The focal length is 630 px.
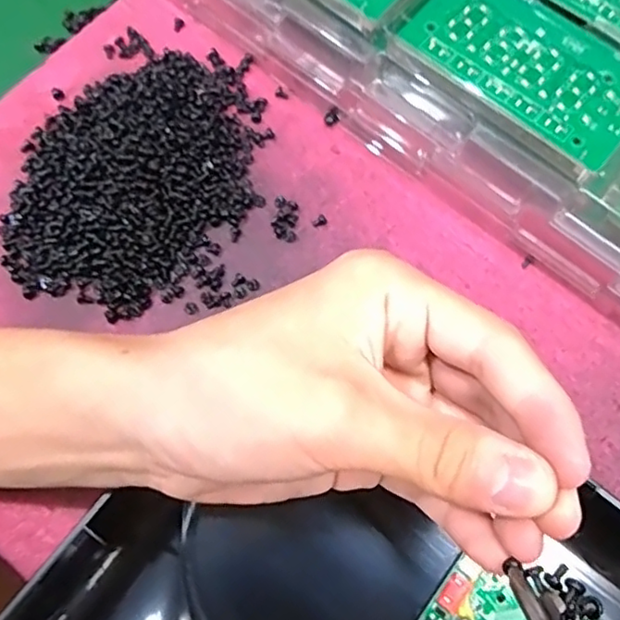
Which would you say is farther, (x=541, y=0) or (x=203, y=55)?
(x=203, y=55)

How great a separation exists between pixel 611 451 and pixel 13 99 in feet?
1.053

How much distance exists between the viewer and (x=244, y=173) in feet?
0.994

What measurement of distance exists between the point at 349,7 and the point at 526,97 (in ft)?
0.289

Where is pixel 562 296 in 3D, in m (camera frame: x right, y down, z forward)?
(0.116, -0.006, 0.278)

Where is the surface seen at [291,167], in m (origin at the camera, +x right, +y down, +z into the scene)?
(-0.008, -0.068, 0.304)

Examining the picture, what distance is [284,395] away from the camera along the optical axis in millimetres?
154

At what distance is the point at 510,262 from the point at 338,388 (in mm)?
161

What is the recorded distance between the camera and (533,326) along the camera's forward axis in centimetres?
27.4

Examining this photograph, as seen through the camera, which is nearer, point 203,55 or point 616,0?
point 616,0

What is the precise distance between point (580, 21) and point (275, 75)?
148mm

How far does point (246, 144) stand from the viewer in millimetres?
308

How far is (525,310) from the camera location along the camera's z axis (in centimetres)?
27.7

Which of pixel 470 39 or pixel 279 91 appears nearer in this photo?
pixel 470 39

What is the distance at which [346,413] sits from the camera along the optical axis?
0.152 meters

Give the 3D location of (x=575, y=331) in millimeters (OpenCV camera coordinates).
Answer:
(120, 10, 273)

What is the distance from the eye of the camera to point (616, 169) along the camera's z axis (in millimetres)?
262

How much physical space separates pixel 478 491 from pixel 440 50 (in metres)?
0.204

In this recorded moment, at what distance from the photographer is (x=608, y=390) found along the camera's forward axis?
263 millimetres

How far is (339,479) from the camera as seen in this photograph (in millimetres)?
203

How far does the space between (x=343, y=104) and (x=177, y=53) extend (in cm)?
8.7
